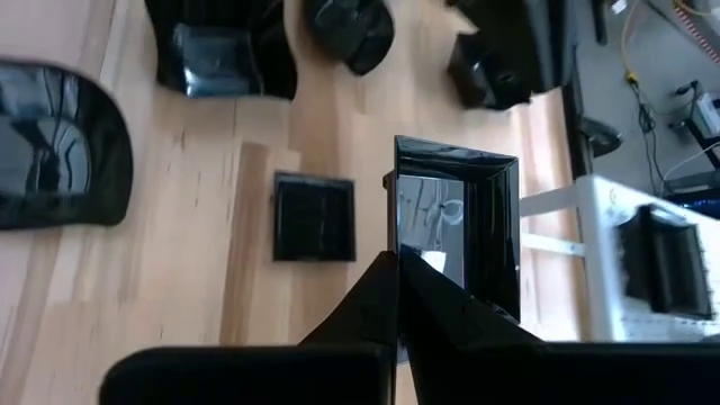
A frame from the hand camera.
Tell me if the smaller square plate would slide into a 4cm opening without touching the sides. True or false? false
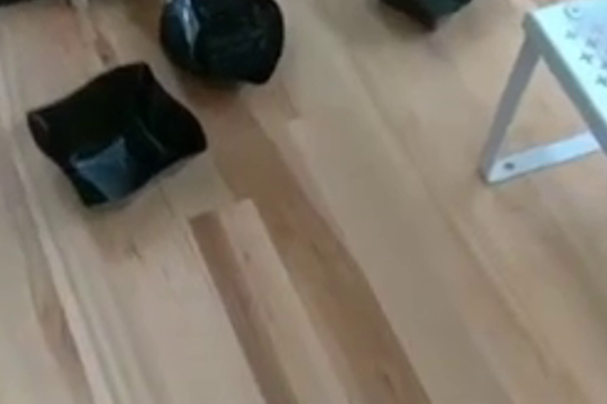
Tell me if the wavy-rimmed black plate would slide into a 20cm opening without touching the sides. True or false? true
